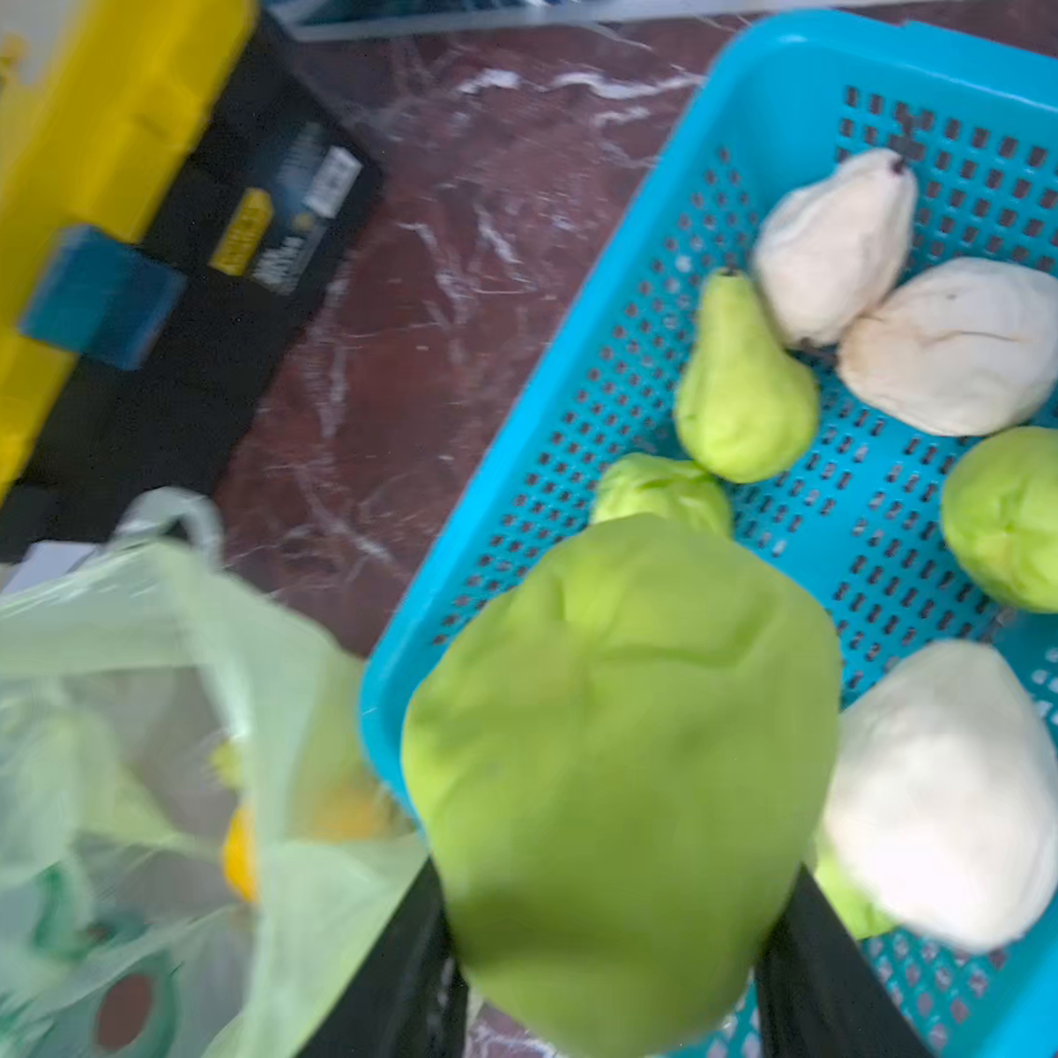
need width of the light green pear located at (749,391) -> That'd be about 6.1 cm.
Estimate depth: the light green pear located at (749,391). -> About 26.7 cm from the camera.
